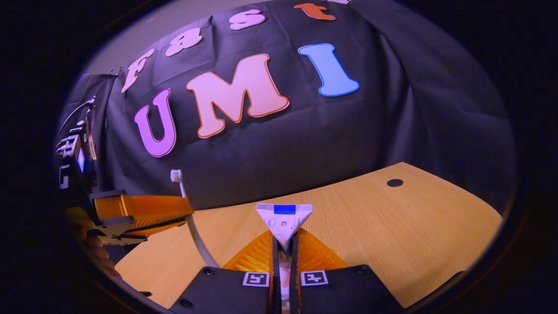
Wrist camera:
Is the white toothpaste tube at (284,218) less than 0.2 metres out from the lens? Yes
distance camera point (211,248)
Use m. 0.289 metres
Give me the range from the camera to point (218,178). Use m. 0.540 metres
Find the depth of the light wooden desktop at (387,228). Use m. 0.198 metres
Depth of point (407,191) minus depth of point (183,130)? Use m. -0.221 metres
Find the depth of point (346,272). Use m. 0.056 metres
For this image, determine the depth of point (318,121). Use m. 0.484 metres
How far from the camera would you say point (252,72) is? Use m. 0.461 metres
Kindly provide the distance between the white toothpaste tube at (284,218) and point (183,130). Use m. 0.560 metres
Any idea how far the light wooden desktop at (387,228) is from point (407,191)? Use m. 0.161 metres
